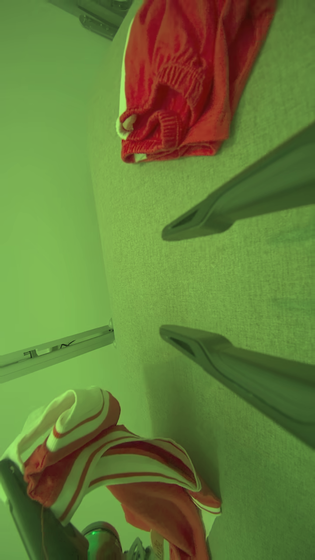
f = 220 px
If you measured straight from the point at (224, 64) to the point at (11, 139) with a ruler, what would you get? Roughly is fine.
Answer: 0.63 m
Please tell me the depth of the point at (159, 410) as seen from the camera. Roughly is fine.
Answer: 0.31 m
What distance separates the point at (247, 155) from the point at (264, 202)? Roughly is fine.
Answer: 0.12 m
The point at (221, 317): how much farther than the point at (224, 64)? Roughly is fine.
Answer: 0.06 m
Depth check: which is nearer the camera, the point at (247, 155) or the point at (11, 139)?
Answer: the point at (247, 155)
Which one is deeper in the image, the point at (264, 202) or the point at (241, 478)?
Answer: the point at (241, 478)
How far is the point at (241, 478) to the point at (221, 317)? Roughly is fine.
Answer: 0.17 m
